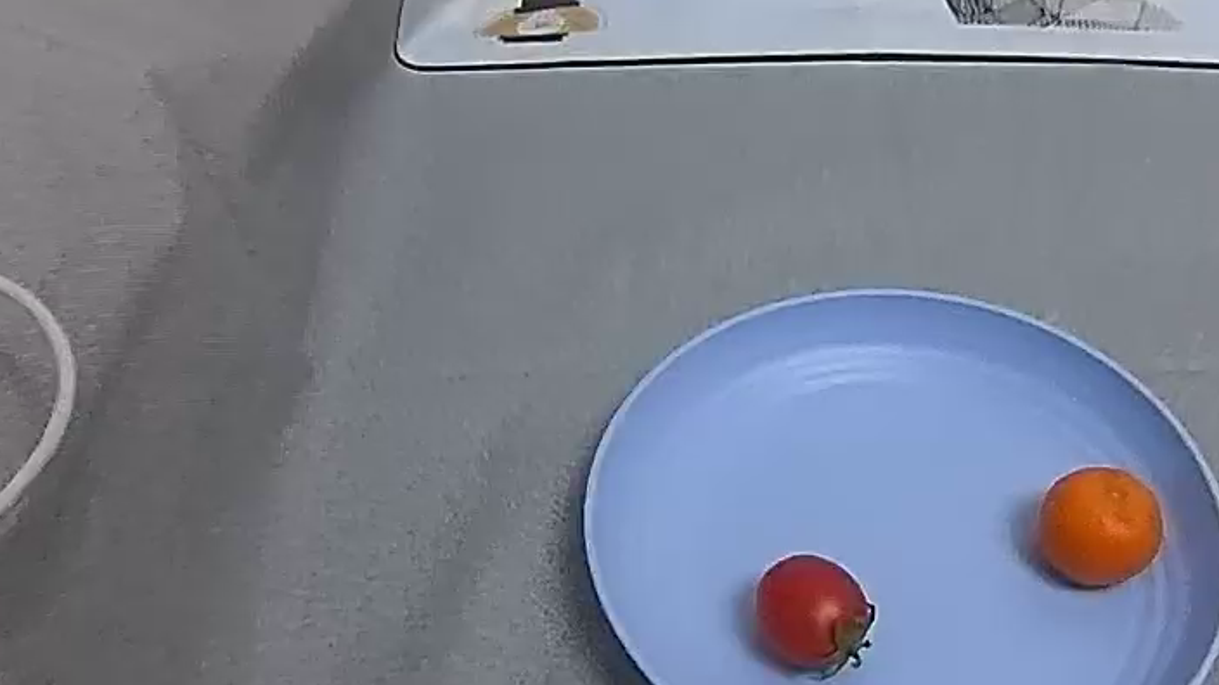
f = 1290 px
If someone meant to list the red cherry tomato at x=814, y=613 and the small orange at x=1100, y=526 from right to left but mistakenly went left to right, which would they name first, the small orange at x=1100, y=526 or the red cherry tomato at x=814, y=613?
The red cherry tomato.
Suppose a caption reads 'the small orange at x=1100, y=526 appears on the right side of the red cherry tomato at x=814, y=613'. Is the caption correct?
Yes.
